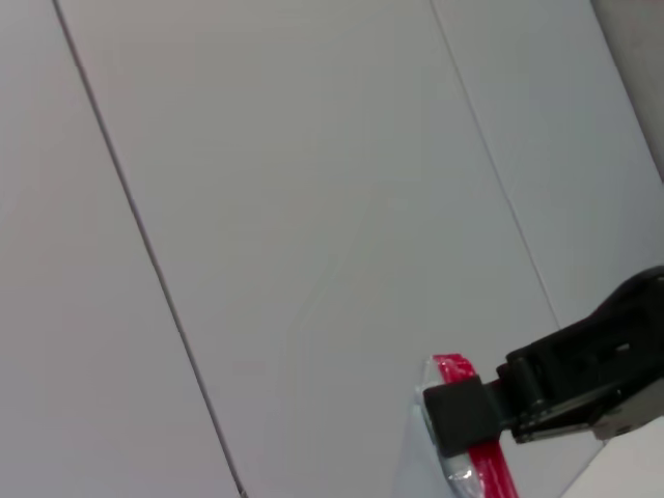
Looking through the camera, the zipper at (497, 472) is about 16.7 cm away.
Measured from the camera, the point at (442, 151) is 59.7 cm away.
Of the point at (477, 149) and the point at (227, 175), the lower depth value goes to the point at (227, 175).
Between the point at (271, 382) and the point at (271, 61), the object deeper in the scene is the point at (271, 61).
In this image, the depth of the point at (473, 307) is roughly 57.6 cm.
The depth of the point at (520, 312) is 61.9 cm.
